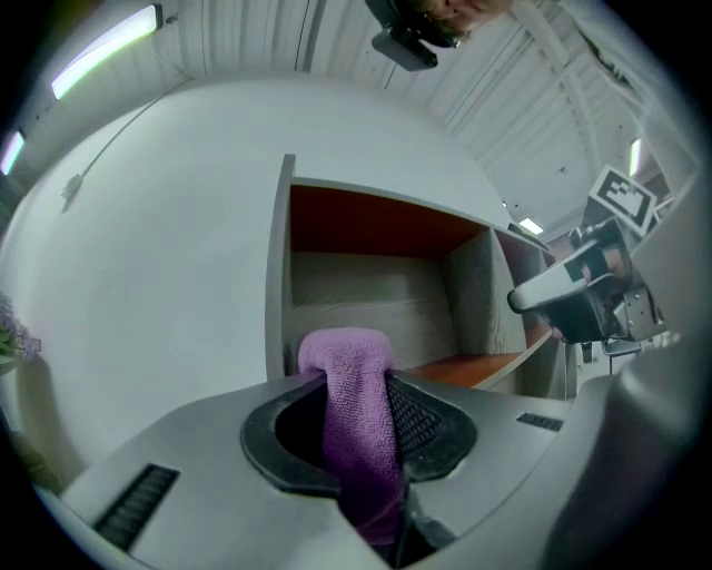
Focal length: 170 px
Estimate the distance between the camera and the surface at x=272, y=300. (in centimeters) Digits only.
10.5
Pick the farther one: the surface at x=225, y=304 or the surface at x=411, y=428.
surface at x=225, y=304
the surface at x=416, y=317 further than 60 centimetres from cam
no
Let me know the depth of the surface at x=295, y=290. (in centimeters) Digits only.
24.2
Distance of the surface at x=272, y=320 from the lens? (in centimeters) Digits only.
10.1
